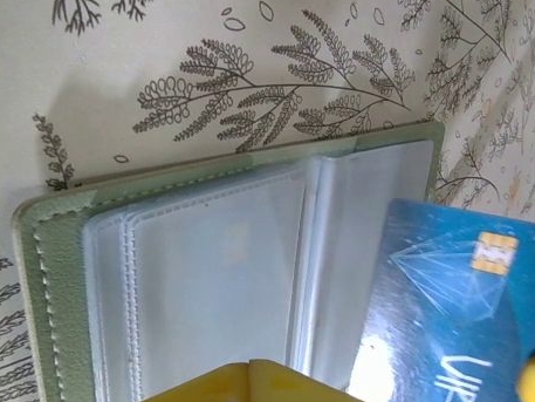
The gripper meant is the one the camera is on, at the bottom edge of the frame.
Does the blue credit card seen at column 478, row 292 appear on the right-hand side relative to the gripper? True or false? true
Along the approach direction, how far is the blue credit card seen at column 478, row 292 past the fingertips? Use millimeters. 35 mm
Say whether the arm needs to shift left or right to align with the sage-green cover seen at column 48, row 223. left
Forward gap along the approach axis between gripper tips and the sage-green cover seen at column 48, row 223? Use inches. 0.3 in
